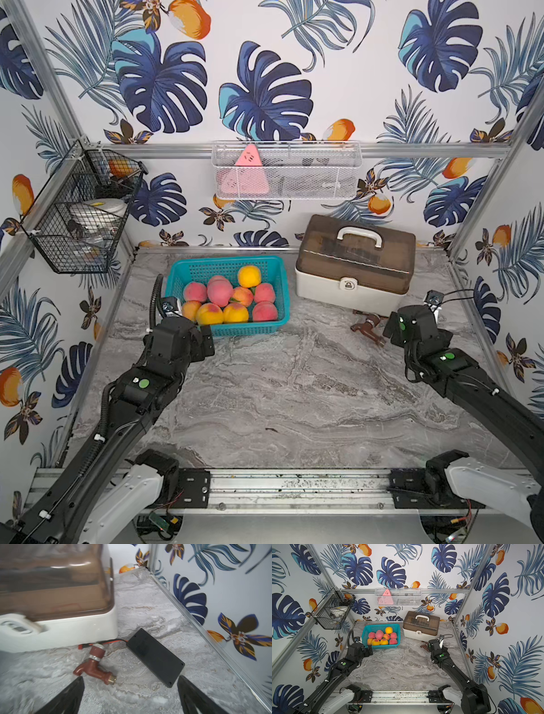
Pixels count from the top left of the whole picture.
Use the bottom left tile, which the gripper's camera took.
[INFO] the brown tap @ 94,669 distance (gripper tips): 176 mm
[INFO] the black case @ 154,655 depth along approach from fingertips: 130 mm
